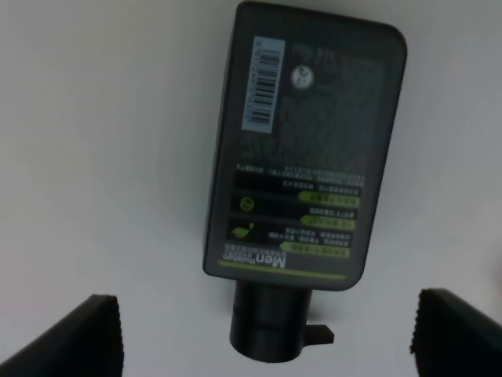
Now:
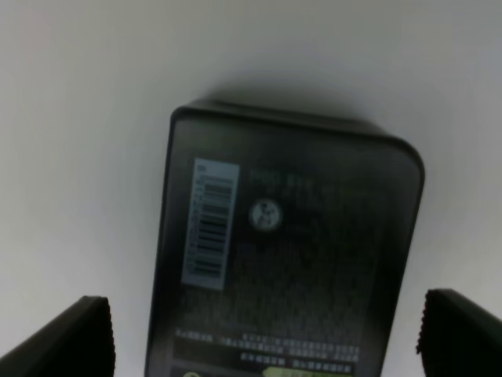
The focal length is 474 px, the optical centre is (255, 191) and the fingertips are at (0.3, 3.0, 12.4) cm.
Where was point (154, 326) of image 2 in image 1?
[219, 163]
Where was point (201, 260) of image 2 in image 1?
[256, 111]
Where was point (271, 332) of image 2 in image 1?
[304, 164]
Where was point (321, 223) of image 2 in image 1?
[340, 83]
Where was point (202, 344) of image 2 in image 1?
[255, 175]
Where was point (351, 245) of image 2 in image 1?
[359, 100]
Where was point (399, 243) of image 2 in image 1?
[391, 98]
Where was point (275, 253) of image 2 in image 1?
[308, 105]
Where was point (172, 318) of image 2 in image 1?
[233, 156]
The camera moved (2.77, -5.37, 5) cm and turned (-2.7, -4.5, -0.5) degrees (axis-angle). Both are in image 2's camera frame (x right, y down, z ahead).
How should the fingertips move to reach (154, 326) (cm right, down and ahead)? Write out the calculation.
Match in image 1: (219, 163)
Lens distortion: small
Without the rotation = (219, 163) rotated by (2.7, 4.5, 0.5) degrees = (257, 140)
Shift in y = 140 - 326 = -186 px
Pixels from centre = 140 - 191 = -51 px
Depth = (focal length · move down - pixels from centre · move ahead) / shift = (474 · (-5.37) - (-51) · 5) / (-186) = (-2545.38 - (-255)) / (-186) = -2290.38 / (-186) = 12.3 cm
Right of the camera = (x - centre x) · depth / focal length = (154 - 255) · 12.3 / 474 = -2.6 cm
Down from the camera = (y - centre y) · depth / focal length = (326 - 191) · 12.3 / 474 = 3.5 cm
From the fingertips = (right, down, depth) - fingertips = (-2.6, 3.5, 12.3) - (0.3, 3.0, 12.4) = (-2.9, 0.5, -0.1) cm
Between the fingers? maybe
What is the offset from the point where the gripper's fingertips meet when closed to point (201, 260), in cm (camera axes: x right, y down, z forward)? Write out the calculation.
Match in image 1: (256, 111)
Lens distortion: small
Without the rotation = (256, 111) rotated by (2.7, 4.5, 0.5) degrees = (294, 88)
Shift in y = 88 - 260 = -172 px
Pixels from centre = 88 - 191 = -103 px
Depth = (focal length · move down - pixels from centre · move ahead) / shift = (474 · (-5.37) - (-103) · 5) / (-172) = (-2545.38 - (-515)) / (-172) = -2030.38 / (-172) = 11.8 cm
Right of the camera = (x - centre x) · depth / focal length = (201 - 255) · 11.8 / 474 = -1.3 cm
Down from the camera = (y - centre y) · depth / focal length = (260 - 191) · 11.8 / 474 = 1.7 cm
From the fingertips = (right, down, depth) - fingertips = (-1.3, 1.7, 11.8) - (0.3, 3.0, 12.4) = (-1.6, -1.3, -0.6) cm
Between the fingers? maybe
